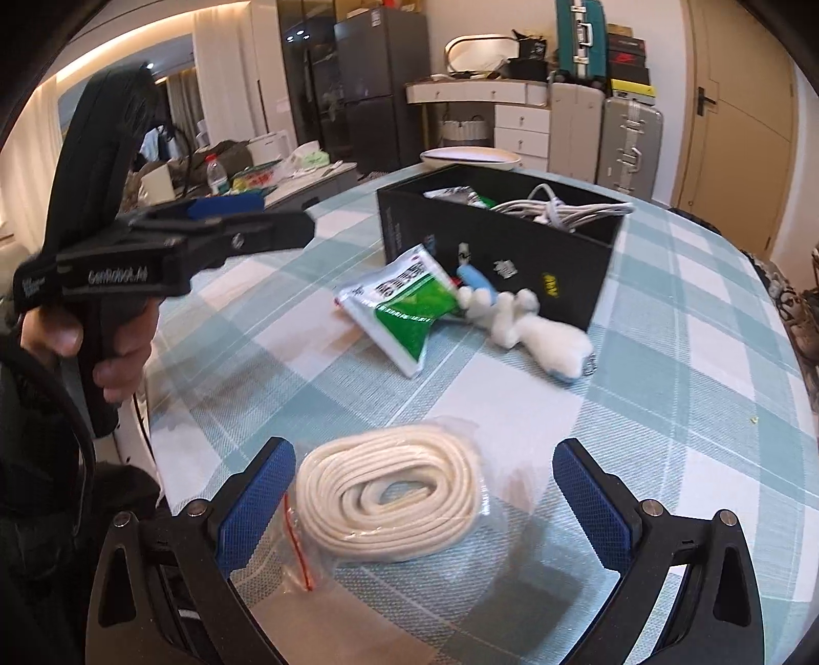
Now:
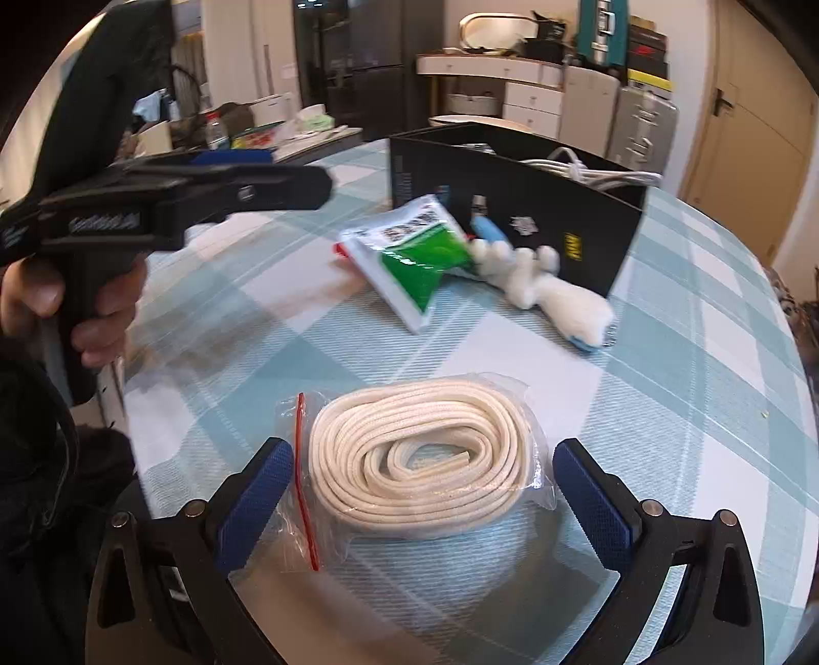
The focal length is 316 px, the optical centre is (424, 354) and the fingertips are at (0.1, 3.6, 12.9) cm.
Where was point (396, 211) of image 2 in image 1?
[388, 266]
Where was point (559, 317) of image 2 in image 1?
[540, 353]
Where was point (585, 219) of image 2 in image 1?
[559, 259]
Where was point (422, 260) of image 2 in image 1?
[412, 312]
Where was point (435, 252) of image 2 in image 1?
[424, 303]
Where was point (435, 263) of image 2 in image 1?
[424, 314]
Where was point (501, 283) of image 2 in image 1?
[487, 324]
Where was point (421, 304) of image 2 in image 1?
[414, 352]
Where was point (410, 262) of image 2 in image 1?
[402, 315]
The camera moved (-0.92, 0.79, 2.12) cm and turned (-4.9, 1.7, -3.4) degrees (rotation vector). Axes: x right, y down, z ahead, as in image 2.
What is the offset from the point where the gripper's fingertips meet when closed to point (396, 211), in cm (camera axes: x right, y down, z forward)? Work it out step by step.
Match in image 1: (388, 266)
Lens distortion: too large to triangulate
Depth by eye ≈ 17.2 cm
Right of the camera ≈ -1.7 cm
Down from the camera ≈ -8.4 cm
Offset = (right, down, depth) - fingertips = (-1.7, -8.4, 17.2) - (0.1, 3.6, 12.9) = (-1.8, -12.0, 4.3) cm
Between the fingers? no
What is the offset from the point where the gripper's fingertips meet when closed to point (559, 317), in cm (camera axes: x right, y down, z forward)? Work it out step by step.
Match in image 1: (540, 353)
Lens distortion: too large to triangulate
Depth by eye ≈ 15.5 cm
Right of the camera ≈ 7.1 cm
Down from the camera ≈ -1.9 cm
Offset = (right, down, depth) - fingertips = (7.1, -1.9, 15.5) - (0.1, 3.6, 12.9) = (7.0, -5.5, 2.6) cm
Between the fingers? no
